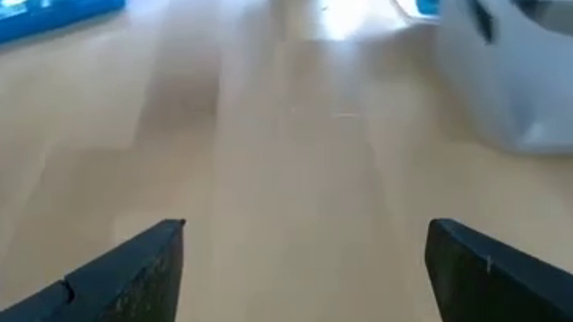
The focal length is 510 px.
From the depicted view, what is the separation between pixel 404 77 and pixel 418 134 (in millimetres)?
62

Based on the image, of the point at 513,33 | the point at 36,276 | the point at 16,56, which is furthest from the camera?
the point at 16,56

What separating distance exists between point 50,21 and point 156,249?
0.35m

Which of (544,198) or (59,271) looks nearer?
(59,271)

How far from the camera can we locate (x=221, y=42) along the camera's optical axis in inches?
14.98

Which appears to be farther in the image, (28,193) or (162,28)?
(162,28)

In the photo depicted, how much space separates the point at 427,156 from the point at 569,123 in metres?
0.08

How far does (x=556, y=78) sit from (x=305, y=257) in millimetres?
155

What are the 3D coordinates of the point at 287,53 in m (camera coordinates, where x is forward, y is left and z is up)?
(0.375, 0.000, 0.080)

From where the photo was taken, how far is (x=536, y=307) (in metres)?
0.07

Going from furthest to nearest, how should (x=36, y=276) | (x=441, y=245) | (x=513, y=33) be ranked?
1. (x=513, y=33)
2. (x=36, y=276)
3. (x=441, y=245)

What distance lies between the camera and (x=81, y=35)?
377 mm

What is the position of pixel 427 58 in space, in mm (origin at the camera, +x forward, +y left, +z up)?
(383, -104, 76)

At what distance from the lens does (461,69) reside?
340 mm

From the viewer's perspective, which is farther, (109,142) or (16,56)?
(16,56)

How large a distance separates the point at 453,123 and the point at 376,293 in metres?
0.14

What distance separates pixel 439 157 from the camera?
1.002 ft

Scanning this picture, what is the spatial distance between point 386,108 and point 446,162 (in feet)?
0.18

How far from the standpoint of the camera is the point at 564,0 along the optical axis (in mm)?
374

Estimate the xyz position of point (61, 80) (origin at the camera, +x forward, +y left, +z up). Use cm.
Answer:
(33.4, 15.5, 5.6)

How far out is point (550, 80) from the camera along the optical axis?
0.27m

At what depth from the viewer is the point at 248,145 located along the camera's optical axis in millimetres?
301

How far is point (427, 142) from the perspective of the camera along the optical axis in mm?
314
